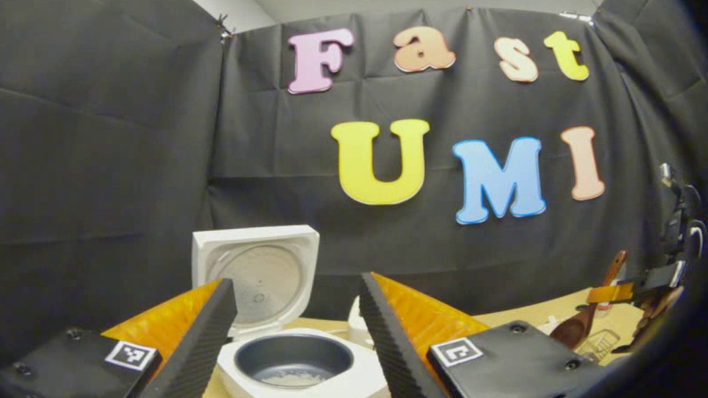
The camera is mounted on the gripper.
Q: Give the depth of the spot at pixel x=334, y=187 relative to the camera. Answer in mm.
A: 1037 millimetres
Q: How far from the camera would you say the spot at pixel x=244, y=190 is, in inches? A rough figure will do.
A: 44 inches
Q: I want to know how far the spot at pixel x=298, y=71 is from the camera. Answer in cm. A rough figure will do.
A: 110 centimetres
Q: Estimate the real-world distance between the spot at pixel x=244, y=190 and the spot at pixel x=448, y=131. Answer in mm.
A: 835 millimetres
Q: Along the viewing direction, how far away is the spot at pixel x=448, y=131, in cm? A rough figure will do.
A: 97 centimetres
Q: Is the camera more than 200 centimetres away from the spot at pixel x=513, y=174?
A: No
